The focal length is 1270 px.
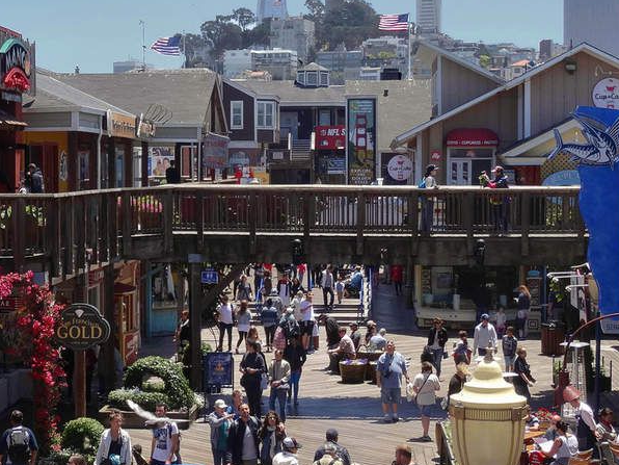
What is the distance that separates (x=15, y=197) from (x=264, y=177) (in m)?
37.2

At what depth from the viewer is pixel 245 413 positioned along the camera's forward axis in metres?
18.3

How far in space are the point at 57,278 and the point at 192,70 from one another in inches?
1176

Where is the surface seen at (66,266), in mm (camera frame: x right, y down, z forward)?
(-4088, 579, 21164)

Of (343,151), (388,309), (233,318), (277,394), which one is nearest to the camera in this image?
(277,394)

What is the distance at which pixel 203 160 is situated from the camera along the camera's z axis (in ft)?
155

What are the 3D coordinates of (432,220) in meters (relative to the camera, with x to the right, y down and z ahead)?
(2.59, -0.26, 26.98)

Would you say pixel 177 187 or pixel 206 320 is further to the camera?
pixel 206 320

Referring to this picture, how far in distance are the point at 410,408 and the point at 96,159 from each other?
461 inches

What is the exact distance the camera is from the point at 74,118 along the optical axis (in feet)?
98.2

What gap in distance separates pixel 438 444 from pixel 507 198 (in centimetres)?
740

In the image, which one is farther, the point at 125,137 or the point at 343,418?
the point at 125,137

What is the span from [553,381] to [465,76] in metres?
15.7

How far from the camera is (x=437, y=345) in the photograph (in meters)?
28.4

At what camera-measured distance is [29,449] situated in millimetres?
17701

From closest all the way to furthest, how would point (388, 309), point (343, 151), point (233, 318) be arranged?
point (233, 318)
point (388, 309)
point (343, 151)

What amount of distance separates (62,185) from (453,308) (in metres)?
13.0

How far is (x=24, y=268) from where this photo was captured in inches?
777

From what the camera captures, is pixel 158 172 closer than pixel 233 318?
No

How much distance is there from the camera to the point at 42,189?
26.9m

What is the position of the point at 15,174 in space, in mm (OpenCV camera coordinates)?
(-7068, -1397, 30043)

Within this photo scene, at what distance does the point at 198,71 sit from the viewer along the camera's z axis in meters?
49.4

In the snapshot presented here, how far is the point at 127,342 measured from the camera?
1198 inches
